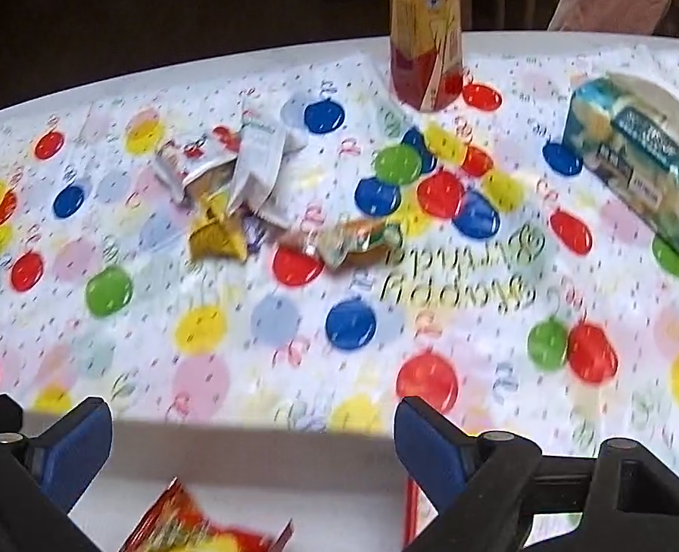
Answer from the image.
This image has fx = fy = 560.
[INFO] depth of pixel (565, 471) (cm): 8.9
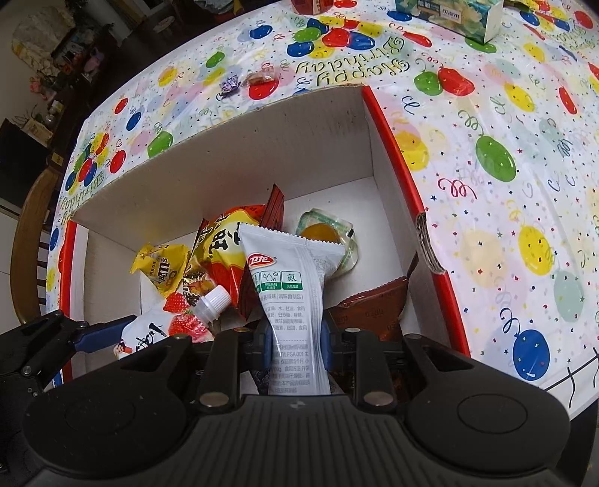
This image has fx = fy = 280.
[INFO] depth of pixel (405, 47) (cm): 28.0
